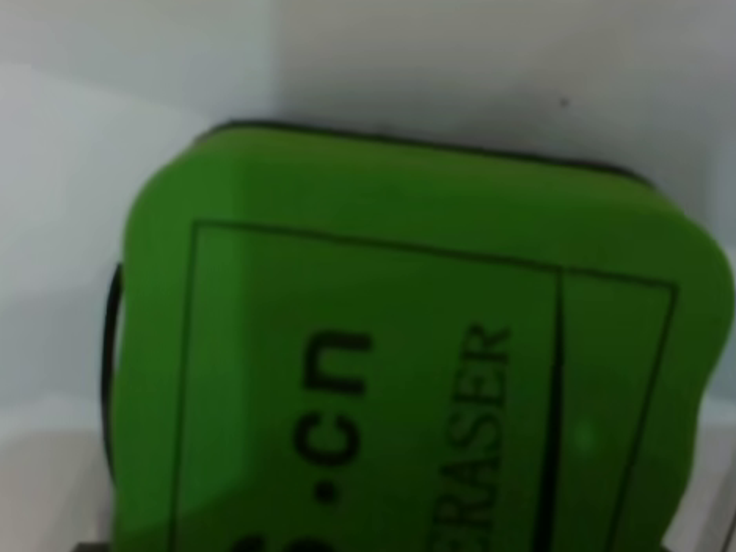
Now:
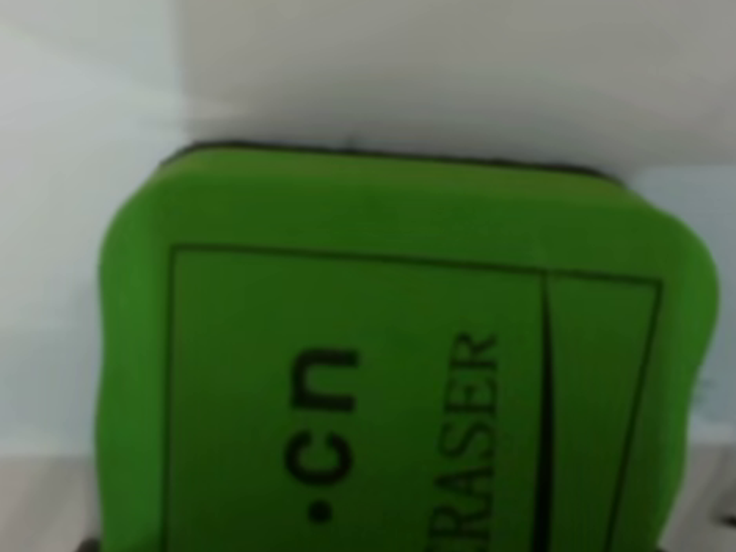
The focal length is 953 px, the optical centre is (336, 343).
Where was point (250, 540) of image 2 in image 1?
moved
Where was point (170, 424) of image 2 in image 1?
moved
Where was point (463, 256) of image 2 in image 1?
moved
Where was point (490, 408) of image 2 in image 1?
moved
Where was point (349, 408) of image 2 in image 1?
moved
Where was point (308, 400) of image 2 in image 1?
moved
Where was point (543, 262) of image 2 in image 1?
moved
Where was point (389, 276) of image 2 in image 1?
moved
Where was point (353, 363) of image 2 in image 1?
moved
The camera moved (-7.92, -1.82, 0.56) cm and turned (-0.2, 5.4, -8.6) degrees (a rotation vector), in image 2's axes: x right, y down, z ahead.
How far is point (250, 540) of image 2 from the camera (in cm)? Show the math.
Match in image 1: it moved, so can't triangulate
Depth ≈ 9.7 cm
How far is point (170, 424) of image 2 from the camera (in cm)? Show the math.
Match in image 1: it moved, so can't triangulate
Depth ≈ 9.3 cm
